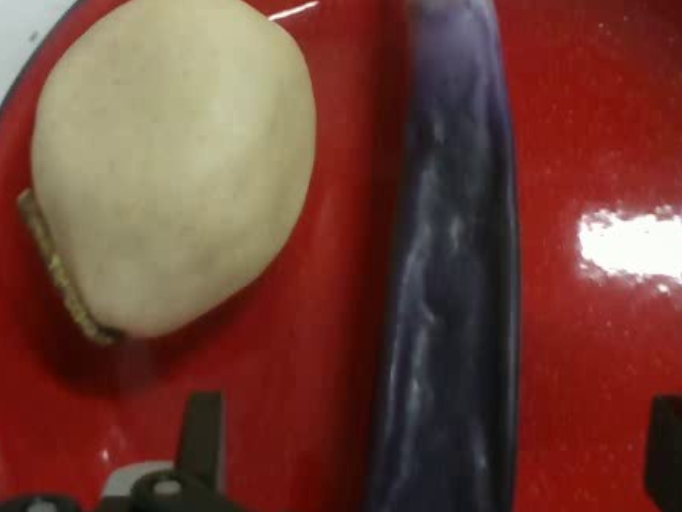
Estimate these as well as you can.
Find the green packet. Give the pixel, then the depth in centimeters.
This photo doesn't show any green packet.

